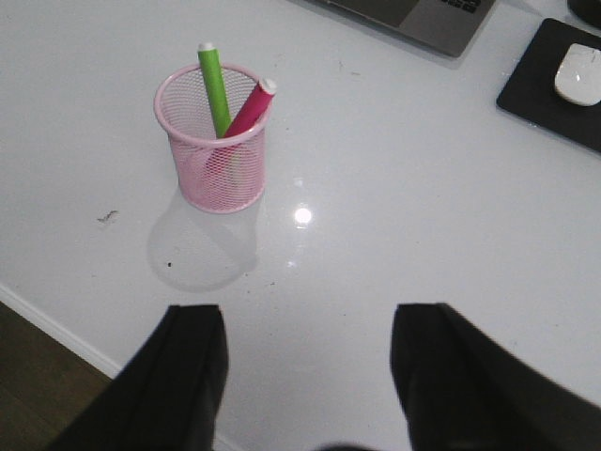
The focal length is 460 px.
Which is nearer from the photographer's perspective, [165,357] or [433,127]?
[165,357]

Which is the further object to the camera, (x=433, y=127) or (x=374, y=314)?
(x=433, y=127)

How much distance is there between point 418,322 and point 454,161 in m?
0.400

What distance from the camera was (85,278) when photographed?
38.1 centimetres

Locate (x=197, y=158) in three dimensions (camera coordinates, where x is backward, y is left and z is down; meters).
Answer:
(-0.358, 0.077, -0.043)

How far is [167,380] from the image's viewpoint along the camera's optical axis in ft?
0.275

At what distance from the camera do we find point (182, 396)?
8.0 cm

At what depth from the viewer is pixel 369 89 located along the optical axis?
522 mm

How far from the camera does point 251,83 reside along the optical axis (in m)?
0.383

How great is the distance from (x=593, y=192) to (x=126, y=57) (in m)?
0.513

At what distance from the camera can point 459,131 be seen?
0.496 meters

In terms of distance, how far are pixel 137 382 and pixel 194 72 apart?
1.098ft

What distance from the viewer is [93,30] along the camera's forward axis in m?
0.545

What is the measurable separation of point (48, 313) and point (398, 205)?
0.312 m

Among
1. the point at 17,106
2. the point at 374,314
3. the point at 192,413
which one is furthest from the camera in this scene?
the point at 17,106

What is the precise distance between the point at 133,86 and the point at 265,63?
148 millimetres

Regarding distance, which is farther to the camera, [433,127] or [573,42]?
[573,42]

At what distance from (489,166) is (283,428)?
0.320 meters

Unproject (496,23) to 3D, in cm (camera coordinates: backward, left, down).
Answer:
(-60.0, -25.5, -24.5)

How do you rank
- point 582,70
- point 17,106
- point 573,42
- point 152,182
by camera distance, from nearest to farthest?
1. point 152,182
2. point 17,106
3. point 582,70
4. point 573,42

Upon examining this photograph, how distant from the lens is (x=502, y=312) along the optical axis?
0.387m

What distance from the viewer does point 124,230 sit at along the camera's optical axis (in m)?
0.408

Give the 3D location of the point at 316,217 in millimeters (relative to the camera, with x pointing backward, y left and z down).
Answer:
(-427, -18, 3)
